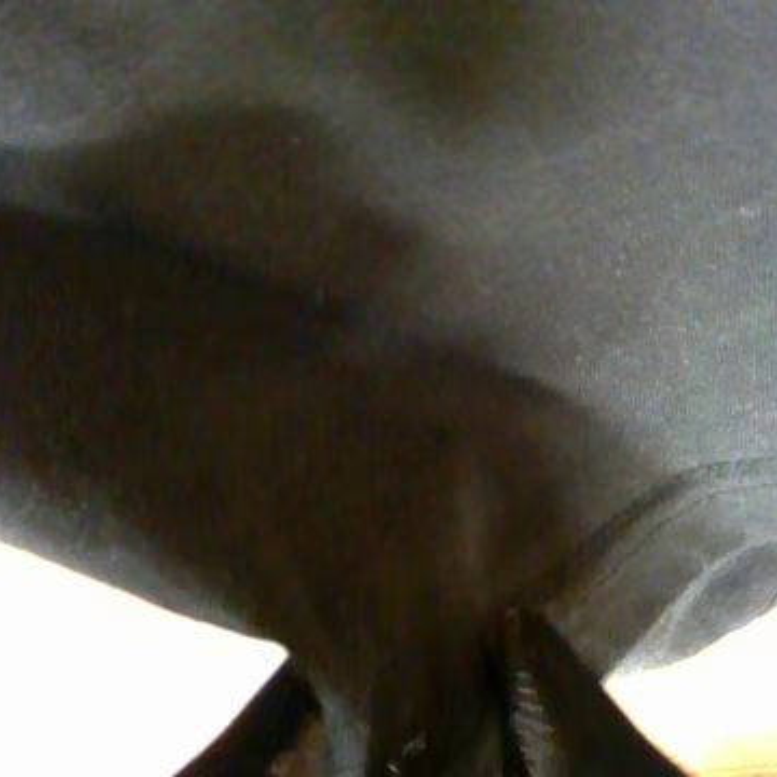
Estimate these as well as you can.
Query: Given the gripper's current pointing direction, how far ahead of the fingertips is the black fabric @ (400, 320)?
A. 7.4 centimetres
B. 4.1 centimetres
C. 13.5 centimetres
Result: B
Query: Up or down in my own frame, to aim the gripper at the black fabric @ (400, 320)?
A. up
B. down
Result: A
